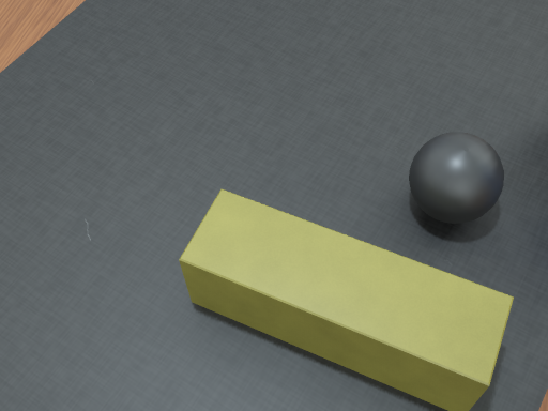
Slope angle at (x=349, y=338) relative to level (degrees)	90
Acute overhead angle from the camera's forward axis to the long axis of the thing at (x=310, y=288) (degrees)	64
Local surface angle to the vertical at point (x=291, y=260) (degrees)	90
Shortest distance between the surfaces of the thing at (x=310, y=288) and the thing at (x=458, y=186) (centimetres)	5.0
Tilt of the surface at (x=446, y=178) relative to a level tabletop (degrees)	43
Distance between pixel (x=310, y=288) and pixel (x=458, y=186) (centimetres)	10.5
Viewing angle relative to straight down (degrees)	33
